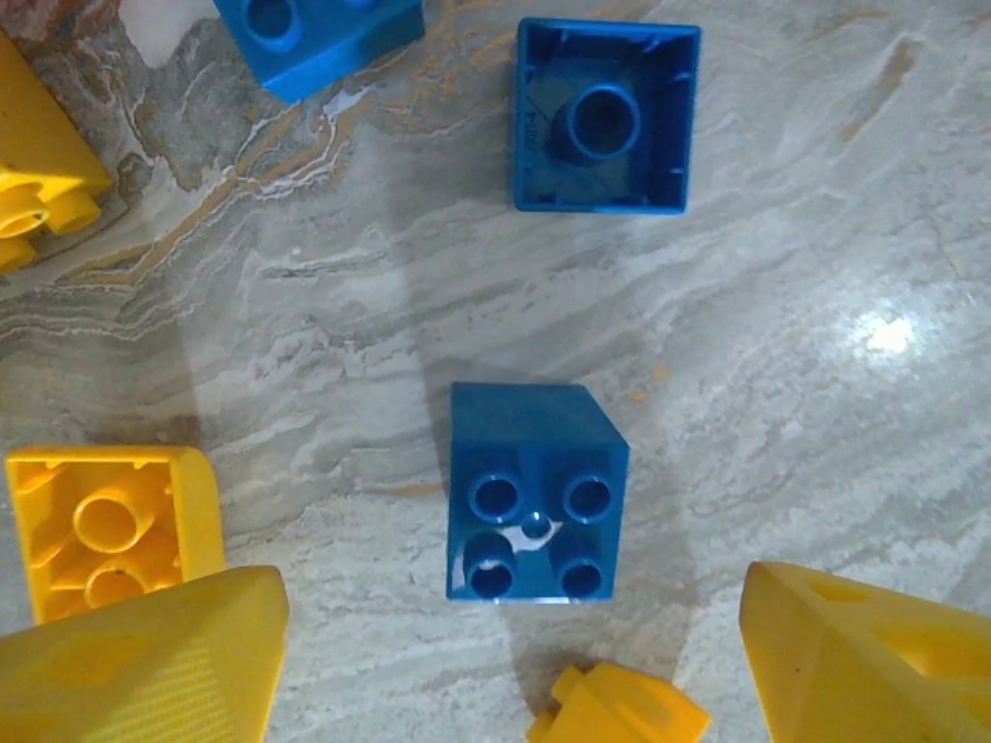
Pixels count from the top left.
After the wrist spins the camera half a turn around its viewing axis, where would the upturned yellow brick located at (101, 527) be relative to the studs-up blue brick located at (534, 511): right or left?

right

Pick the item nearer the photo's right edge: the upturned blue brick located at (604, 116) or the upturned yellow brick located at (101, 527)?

the upturned blue brick

